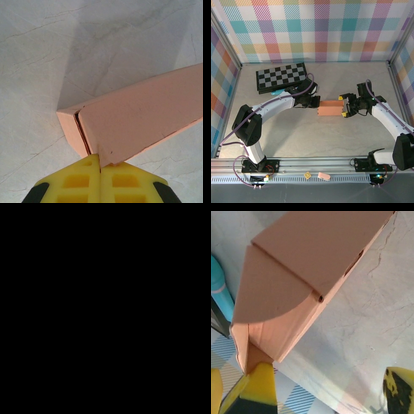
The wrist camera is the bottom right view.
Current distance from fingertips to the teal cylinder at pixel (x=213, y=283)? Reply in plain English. approx 320 millimeters
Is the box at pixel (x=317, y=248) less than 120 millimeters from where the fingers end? yes
